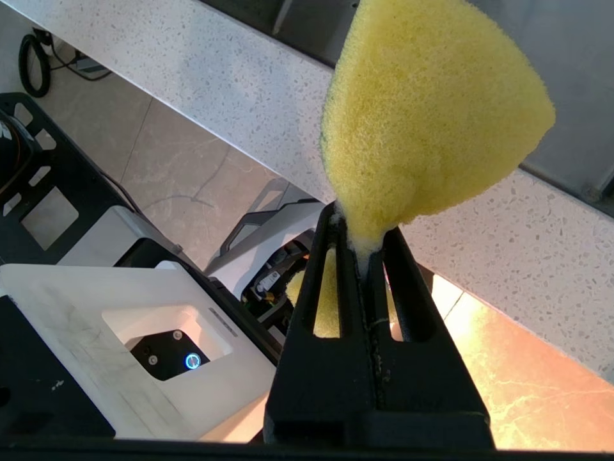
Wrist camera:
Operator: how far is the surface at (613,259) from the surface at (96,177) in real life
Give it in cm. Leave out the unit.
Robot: 50.5
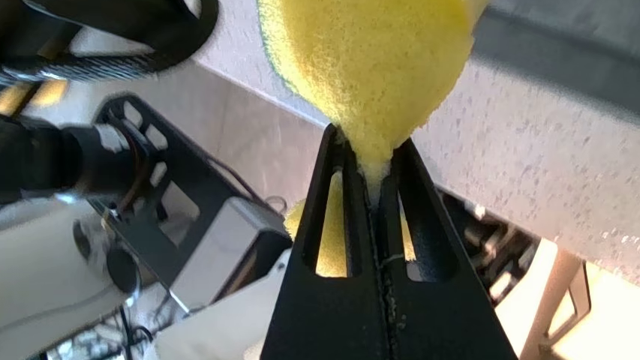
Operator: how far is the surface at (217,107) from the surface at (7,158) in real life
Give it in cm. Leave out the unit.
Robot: 132.1
